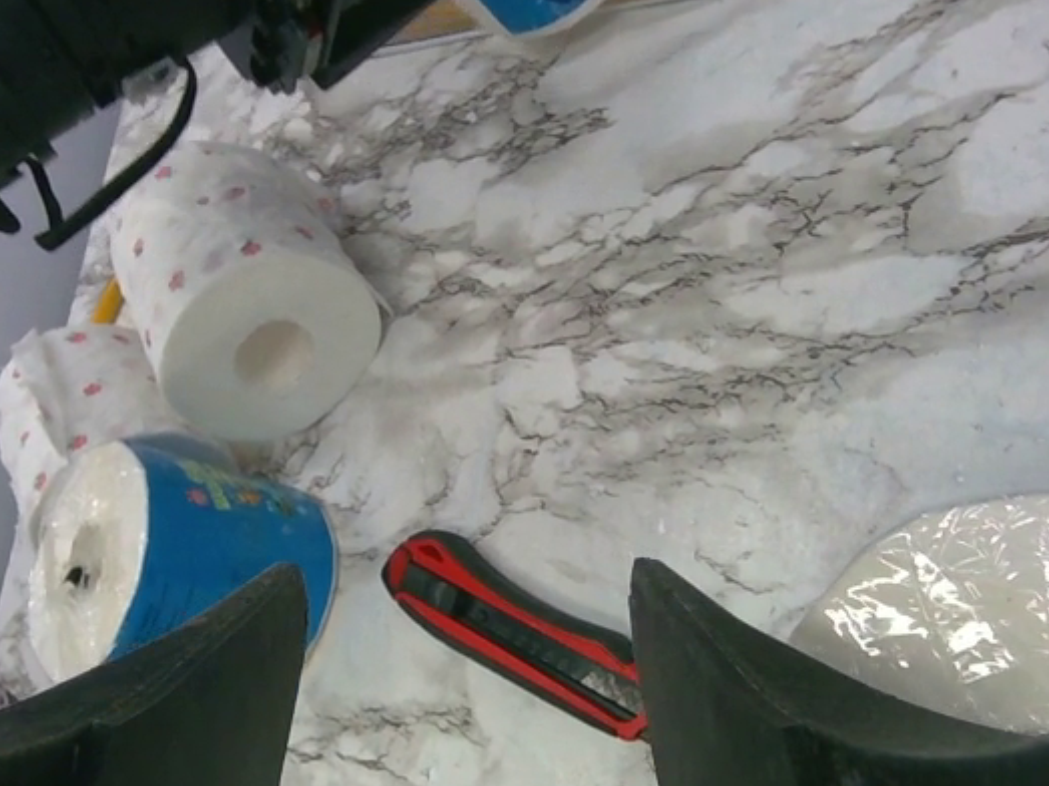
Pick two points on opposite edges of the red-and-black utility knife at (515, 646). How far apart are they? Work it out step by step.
Physical span ≈ 3.1 cm
Opposite edges: (500, 672), (543, 601)
Apparent span = √((543 - 500)² + (672 - 601)²) = 83 px
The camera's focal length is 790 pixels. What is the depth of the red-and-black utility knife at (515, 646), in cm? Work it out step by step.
Depth = focal length · physical span / apparent span = 790 · 3.1 / 83 = 29.5 cm
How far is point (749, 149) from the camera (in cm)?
29.6
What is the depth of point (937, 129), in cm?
25.4
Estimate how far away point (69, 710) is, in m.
0.08
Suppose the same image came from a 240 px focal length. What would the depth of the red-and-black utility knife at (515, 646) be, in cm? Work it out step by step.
Depth = focal length · physical span / apparent span = 240 · 3.1 / 83 = 9.0 cm
